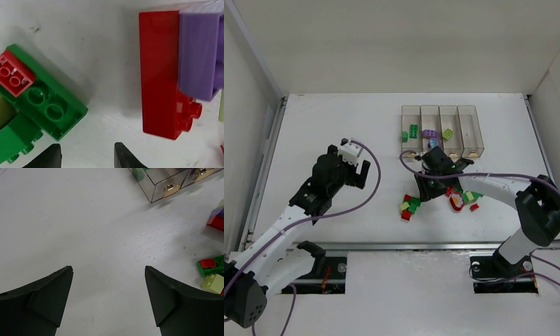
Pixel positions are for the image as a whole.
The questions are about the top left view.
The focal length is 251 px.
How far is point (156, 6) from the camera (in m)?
0.134
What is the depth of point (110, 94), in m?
0.165
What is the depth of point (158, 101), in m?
0.126
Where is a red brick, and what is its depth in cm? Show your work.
Pixel: (161, 83)
Opposite edges: (168, 11), (172, 140)
Size in pixels = √((172 − 168)² + (140 − 11)²) = 129 px
True size ≈ 6.3 cm
Depth = focal length × true size ÷ size in pixels = 251 × 6.3 ÷ 129 = 12.3 cm
